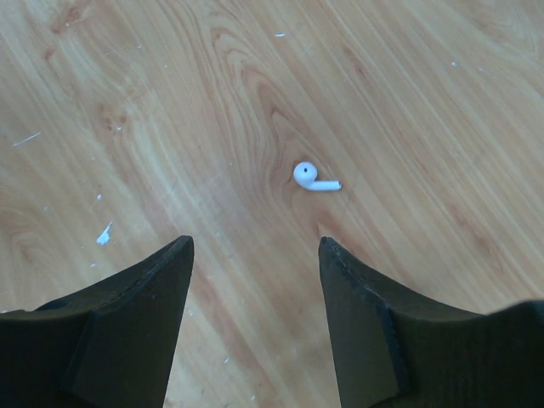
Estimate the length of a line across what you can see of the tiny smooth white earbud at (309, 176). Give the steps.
Real span ≈ 2.9 cm
Opposite edges: (295, 167), (331, 190)
Apparent span = √((331 - 295)² + (190 - 167)²) = 43 px
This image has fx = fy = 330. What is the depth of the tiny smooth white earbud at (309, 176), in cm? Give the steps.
Distance = focal length × real span / apparent span = 330 × 2.9 / 43 = 22.3 cm
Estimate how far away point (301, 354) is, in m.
0.22
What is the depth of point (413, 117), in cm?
23.0
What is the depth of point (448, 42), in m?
0.23
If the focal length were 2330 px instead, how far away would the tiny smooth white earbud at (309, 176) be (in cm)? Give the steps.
Distance = focal length × real span / apparent span = 2330 × 2.9 / 43 = 157.1 cm
